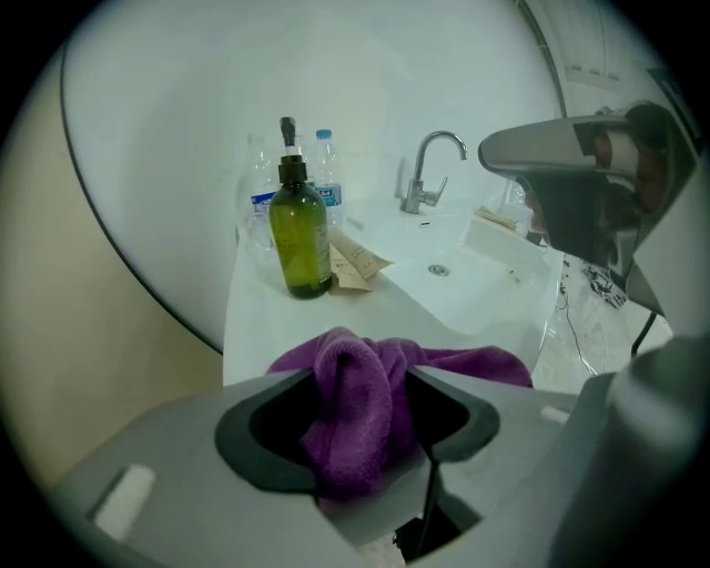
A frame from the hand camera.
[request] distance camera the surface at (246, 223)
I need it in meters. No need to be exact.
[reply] approx. 0.34 m
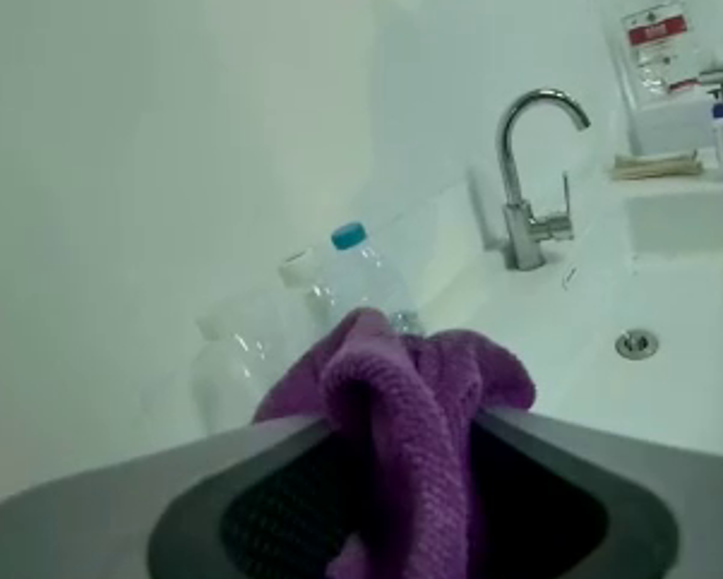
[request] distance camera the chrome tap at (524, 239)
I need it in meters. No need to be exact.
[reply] approx. 0.52 m
